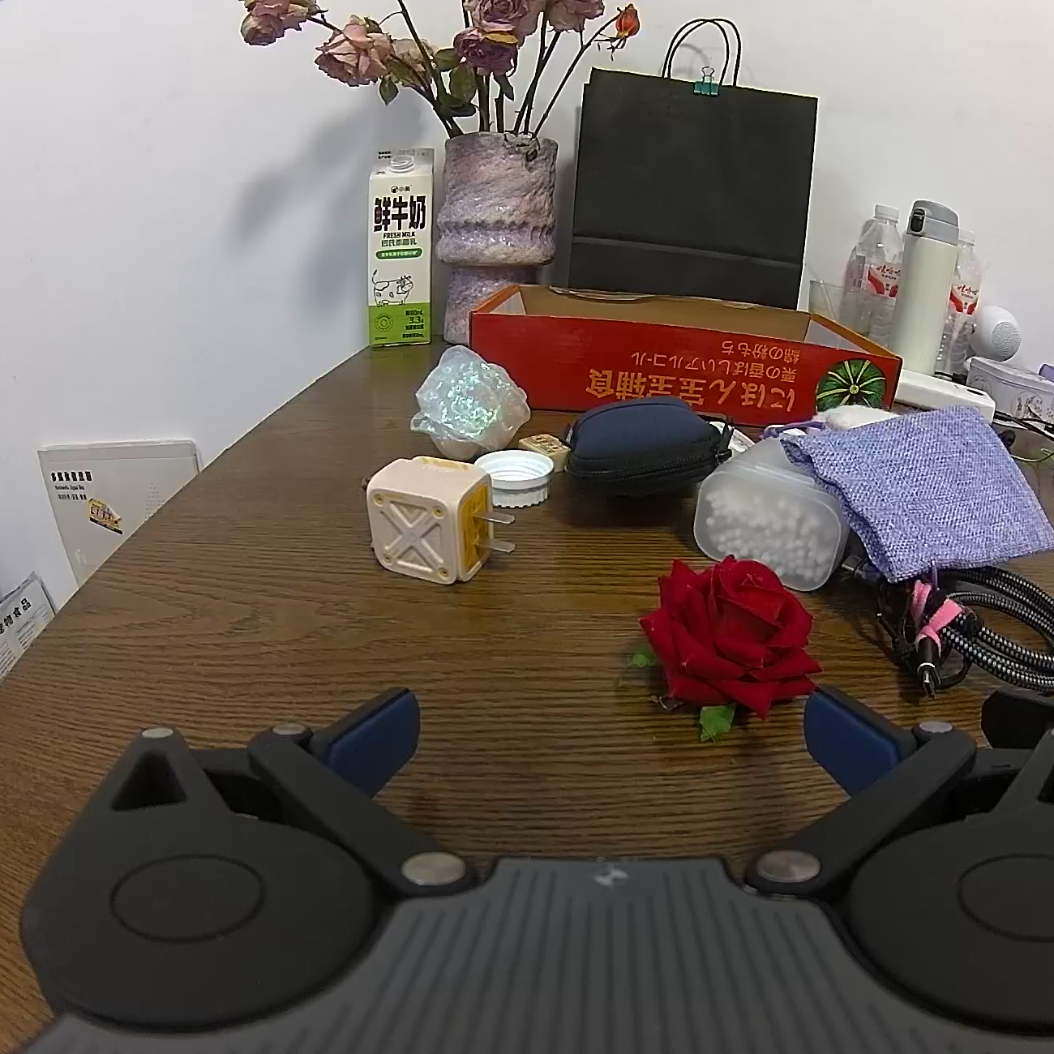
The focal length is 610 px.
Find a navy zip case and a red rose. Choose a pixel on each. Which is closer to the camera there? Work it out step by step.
Navy zip case: pixel (643, 443), depth ~ 26.3 cm
Red rose: pixel (728, 636), depth ~ 18.4 cm
Depths: 18.4 < 26.3
Answer: red rose
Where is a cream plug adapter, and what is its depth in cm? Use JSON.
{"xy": [428, 526], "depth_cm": 22.7}
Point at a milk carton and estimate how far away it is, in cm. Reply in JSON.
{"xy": [400, 247], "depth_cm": 58.6}
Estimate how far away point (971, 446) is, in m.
0.27
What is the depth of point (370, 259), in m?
0.58
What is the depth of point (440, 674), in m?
0.20
